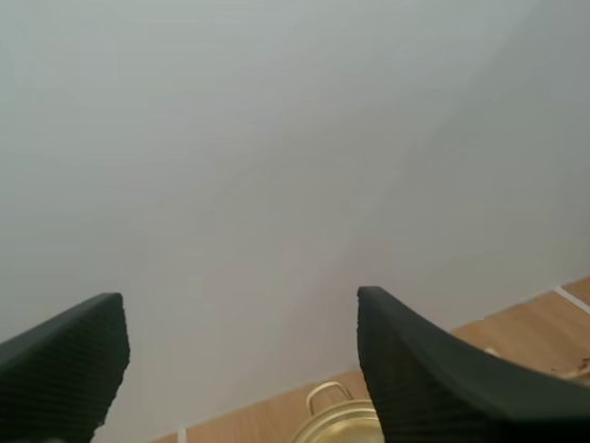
Depth reading at the pot at (337, 442), in cm? Return JSON.
=> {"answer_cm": 43.1}
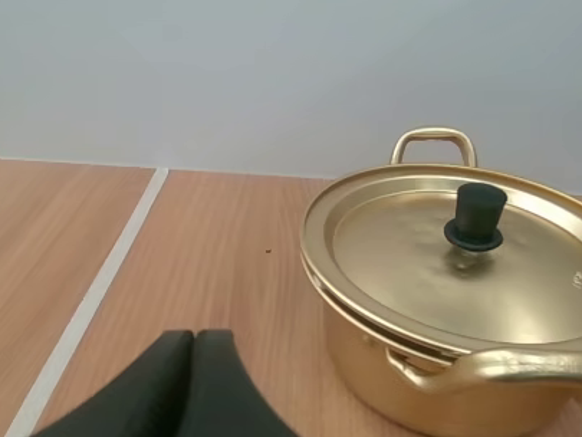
Depth reading at the black knob at (476, 214), in cm? Return JSON.
=> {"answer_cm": 27.0}
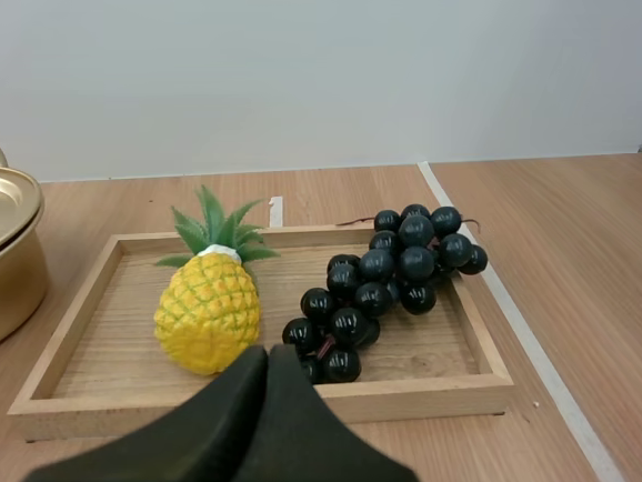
Depth reading at the pineapple at (209, 307), in cm? Return JSON.
=> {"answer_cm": 22.1}
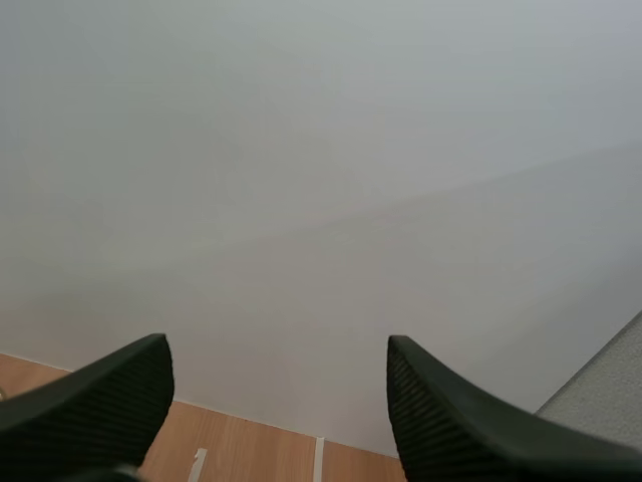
Depth reading at the spot at pixel (258, 45), in cm? Return JSON.
=> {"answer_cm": 31.3}
